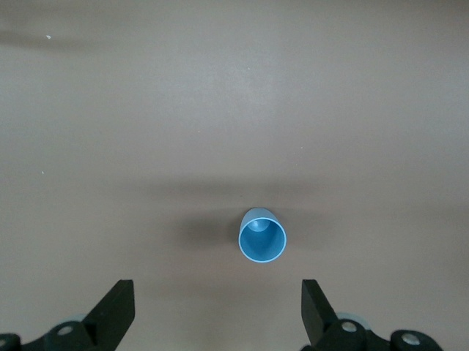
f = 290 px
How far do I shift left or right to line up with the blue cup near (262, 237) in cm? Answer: Roughly 6.0 centimeters right.
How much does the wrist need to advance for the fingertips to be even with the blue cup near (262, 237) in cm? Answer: Something like 38.6 centimeters.
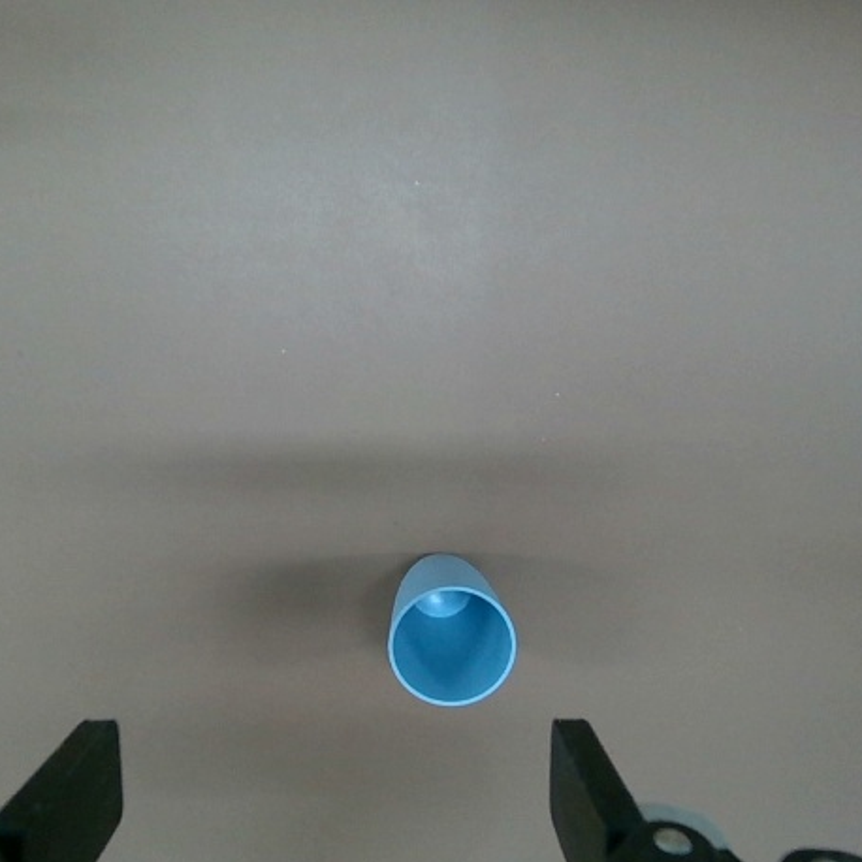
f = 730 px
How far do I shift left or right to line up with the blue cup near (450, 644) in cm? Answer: Roughly 5.8 centimeters right.
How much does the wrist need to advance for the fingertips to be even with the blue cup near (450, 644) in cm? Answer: Something like 35.5 centimeters.
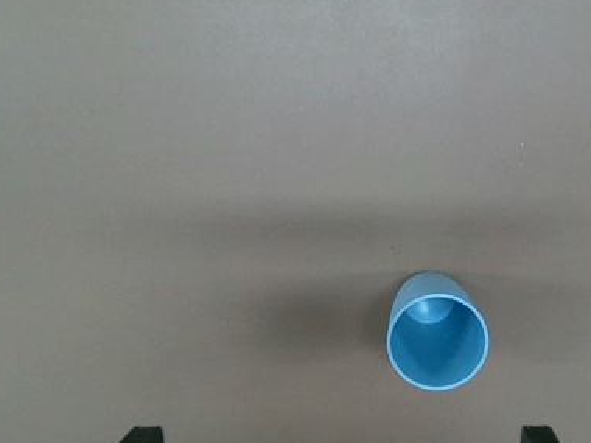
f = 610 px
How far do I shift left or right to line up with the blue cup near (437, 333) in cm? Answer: Roughly 6.0 centimeters right.
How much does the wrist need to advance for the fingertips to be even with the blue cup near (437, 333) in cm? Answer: Something like 38.5 centimeters.
